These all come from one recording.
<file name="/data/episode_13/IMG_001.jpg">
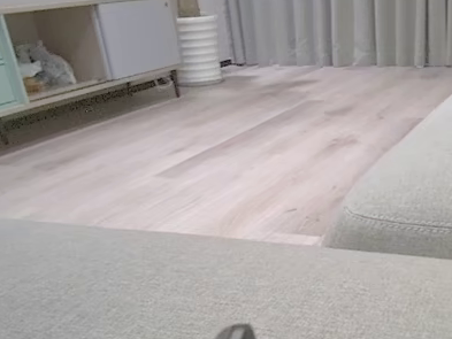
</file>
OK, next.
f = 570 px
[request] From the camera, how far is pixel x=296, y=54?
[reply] 13.1 feet
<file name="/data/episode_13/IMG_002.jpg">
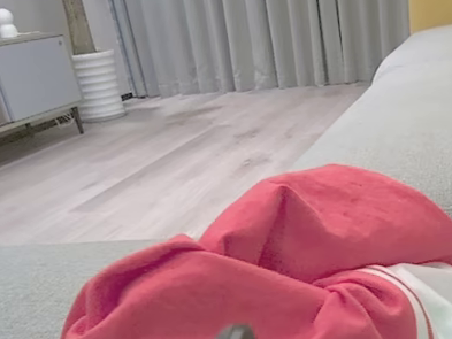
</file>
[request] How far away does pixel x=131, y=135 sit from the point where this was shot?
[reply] 10.1 feet
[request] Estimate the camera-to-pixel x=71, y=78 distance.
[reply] 10.6 feet
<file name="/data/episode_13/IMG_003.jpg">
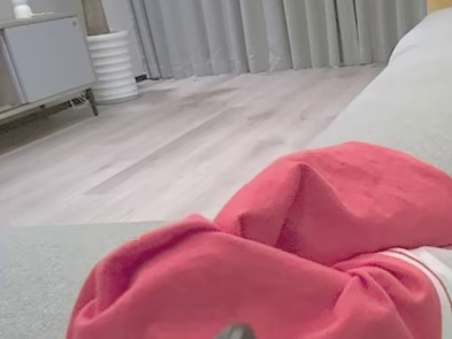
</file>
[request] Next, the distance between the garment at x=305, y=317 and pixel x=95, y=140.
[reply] 8.6 feet
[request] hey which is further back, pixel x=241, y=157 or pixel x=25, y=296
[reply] pixel x=241, y=157
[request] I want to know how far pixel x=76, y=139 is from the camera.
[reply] 9.2 feet
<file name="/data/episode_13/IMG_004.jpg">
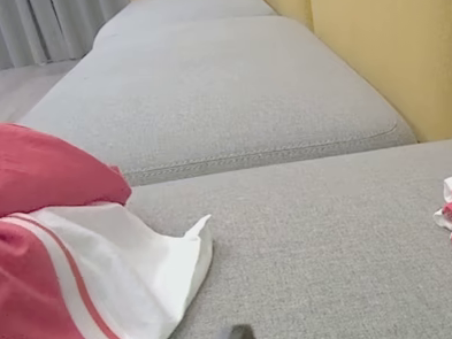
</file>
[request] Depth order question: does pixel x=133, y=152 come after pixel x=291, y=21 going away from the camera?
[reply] no
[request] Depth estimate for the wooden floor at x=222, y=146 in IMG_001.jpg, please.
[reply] 7.3 feet
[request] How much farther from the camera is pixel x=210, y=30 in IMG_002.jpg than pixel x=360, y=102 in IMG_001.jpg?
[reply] 4.2 feet
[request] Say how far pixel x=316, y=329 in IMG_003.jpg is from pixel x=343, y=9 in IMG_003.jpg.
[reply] 12.2 feet
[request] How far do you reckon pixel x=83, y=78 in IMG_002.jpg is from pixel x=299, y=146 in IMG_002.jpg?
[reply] 5.2 feet
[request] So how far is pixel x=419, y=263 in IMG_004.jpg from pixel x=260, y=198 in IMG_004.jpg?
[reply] 0.5 feet
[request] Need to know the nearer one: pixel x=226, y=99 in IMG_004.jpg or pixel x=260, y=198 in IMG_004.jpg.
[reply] pixel x=260, y=198 in IMG_004.jpg
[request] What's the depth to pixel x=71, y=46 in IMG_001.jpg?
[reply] 9.5 feet
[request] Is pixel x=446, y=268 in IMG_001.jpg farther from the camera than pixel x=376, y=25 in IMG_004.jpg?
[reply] no
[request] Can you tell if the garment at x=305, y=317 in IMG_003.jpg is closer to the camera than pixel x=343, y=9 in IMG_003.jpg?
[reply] yes
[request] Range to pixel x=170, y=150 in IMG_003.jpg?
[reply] 7.8 feet
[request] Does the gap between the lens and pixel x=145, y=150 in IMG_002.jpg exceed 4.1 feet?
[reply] yes
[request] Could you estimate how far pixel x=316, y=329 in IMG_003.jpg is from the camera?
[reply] 0.6 feet
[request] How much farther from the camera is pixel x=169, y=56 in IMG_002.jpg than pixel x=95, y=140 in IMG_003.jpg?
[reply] 4.7 feet
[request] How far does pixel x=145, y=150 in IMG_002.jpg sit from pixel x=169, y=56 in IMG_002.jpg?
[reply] 5.3 feet
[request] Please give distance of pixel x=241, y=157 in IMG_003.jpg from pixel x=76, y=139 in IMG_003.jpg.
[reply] 3.2 feet
